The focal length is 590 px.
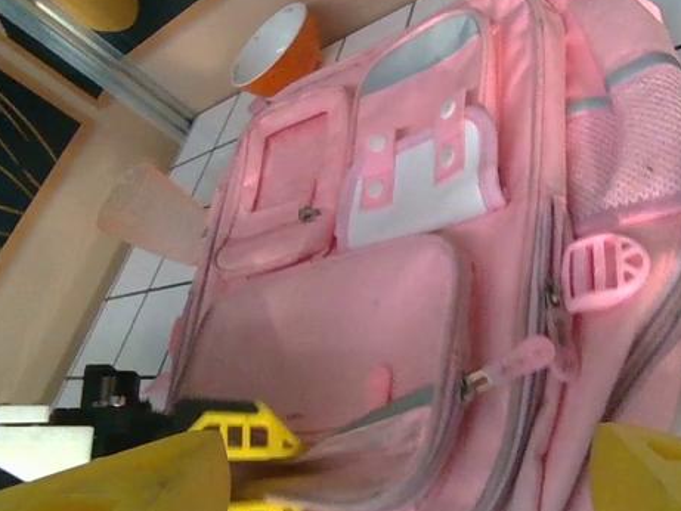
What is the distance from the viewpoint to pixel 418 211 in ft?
1.08

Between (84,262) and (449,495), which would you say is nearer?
(449,495)

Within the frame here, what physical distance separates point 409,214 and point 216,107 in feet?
1.88

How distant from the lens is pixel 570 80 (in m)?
0.31

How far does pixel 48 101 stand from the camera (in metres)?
0.81

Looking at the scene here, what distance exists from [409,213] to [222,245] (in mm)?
187

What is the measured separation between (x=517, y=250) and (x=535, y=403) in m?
0.07

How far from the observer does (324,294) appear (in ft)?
1.10

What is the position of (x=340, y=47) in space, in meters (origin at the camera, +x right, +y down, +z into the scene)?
(0.001, -0.233, 0.652)

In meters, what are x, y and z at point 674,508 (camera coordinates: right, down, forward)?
(0.038, 0.029, 0.063)

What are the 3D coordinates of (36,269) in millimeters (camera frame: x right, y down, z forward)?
(-384, 17, 773)

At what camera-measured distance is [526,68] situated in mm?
323

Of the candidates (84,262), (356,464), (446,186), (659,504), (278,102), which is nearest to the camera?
(659,504)

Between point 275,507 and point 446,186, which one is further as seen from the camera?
point 446,186

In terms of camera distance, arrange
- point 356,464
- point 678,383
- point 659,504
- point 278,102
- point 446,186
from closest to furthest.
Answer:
point 659,504 → point 678,383 → point 356,464 → point 446,186 → point 278,102

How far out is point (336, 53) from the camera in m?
0.65

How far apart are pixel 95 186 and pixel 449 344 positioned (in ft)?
2.34

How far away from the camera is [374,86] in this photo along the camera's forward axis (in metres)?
0.42

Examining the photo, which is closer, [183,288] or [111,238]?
[183,288]

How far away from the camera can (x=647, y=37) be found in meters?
0.28

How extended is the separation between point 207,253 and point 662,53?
0.35 metres

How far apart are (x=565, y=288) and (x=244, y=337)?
0.21 metres

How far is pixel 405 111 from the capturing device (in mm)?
374
